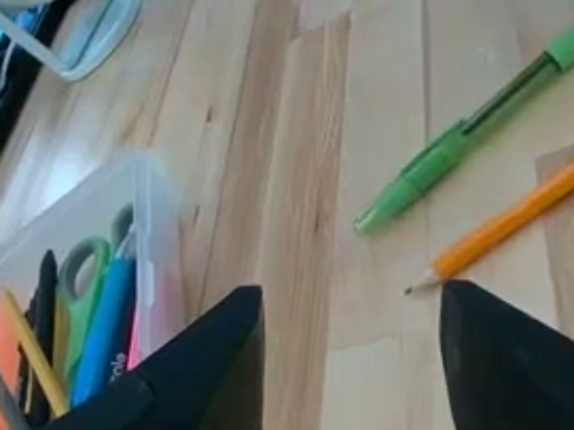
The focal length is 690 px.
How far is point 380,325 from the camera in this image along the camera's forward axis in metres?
0.249

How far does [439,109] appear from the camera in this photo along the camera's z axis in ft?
0.943

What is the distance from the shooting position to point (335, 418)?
0.790ft

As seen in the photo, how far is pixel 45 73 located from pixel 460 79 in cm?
51.4

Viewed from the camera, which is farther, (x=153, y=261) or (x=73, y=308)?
(x=73, y=308)

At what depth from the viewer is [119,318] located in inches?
12.82

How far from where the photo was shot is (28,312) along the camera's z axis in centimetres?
39.4

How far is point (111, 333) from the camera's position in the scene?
1.057 ft

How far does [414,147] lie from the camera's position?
285 mm

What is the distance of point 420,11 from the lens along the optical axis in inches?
13.05

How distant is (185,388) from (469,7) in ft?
0.916

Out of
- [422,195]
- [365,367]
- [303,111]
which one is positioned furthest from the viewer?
[303,111]

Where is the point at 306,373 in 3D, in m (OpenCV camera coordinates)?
(0.007, 0.060, 0.260)

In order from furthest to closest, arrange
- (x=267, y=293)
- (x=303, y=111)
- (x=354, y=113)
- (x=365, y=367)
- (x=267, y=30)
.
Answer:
(x=267, y=30) → (x=303, y=111) → (x=354, y=113) → (x=267, y=293) → (x=365, y=367)

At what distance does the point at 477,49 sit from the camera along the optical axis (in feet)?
0.953

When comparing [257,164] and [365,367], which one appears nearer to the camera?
[365,367]

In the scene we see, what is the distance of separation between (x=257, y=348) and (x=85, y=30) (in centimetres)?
60.1

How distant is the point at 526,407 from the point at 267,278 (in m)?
0.231

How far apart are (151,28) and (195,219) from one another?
0.830ft

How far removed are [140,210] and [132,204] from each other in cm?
3.2

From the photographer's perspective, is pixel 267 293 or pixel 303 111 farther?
pixel 303 111

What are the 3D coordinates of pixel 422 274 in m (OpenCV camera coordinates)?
(0.049, 0.021, 0.249)

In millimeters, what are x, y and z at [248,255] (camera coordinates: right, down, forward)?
(-18, 19, 320)
